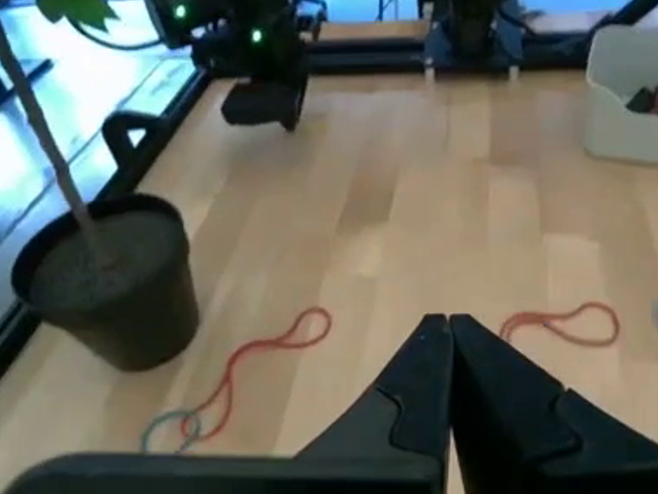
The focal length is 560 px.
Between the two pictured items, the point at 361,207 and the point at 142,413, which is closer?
the point at 142,413

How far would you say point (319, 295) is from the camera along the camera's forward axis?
1.570 ft

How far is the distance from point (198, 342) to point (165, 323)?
48 mm

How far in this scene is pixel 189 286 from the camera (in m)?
0.441

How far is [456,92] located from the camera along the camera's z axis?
26.94 inches

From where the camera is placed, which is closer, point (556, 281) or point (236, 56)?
point (556, 281)

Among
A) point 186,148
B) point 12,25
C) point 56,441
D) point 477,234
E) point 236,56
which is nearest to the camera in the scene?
point 56,441

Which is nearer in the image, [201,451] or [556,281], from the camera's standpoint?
[201,451]

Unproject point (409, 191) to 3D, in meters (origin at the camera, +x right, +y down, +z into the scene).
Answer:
(0.082, -0.056, 0.558)

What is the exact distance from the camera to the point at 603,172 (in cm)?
53.3

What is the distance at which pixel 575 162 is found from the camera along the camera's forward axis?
55.1 cm

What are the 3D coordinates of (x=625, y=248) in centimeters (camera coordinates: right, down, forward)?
(25.4, 0.2, 45.8)

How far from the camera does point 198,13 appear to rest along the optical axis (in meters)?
0.514

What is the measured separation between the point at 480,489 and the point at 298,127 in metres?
0.627

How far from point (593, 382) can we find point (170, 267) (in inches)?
12.04

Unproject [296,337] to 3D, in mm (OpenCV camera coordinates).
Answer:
(-24, 71, 450)

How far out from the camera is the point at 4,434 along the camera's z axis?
1.410 feet

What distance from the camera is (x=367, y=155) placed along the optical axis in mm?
614

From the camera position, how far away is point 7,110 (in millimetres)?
2780

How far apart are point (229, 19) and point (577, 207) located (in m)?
0.379

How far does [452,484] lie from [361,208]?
0.281 metres

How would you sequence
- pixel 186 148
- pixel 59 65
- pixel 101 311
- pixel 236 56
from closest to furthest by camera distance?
pixel 101 311
pixel 236 56
pixel 186 148
pixel 59 65

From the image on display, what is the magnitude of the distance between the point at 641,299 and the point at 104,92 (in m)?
2.697
